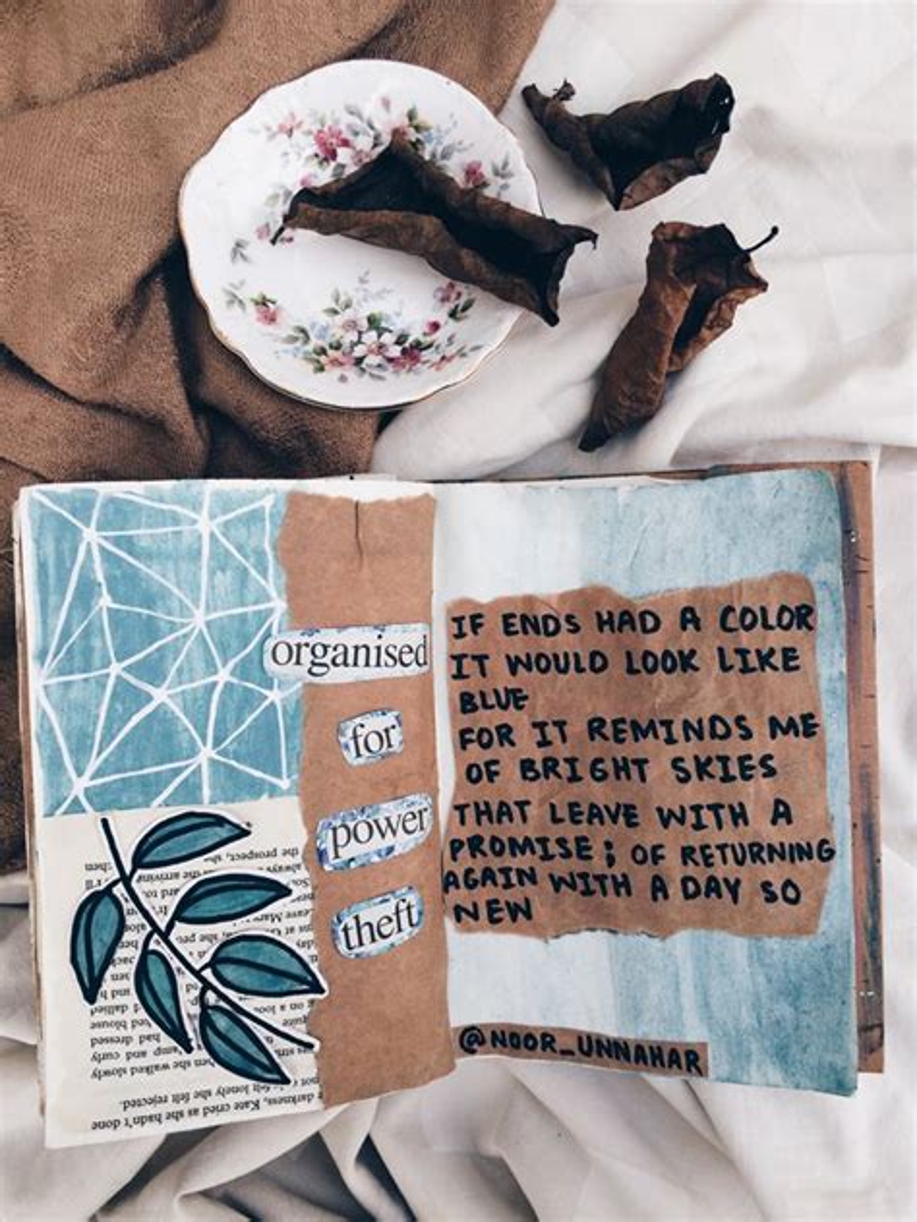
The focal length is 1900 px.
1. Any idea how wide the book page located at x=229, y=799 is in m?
0.139 m.
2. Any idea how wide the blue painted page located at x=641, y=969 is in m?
0.144 m.
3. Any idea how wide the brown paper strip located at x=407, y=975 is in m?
0.047 m.
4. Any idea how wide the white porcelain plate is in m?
0.134 m.
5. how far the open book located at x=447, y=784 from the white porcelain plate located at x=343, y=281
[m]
0.198 m.
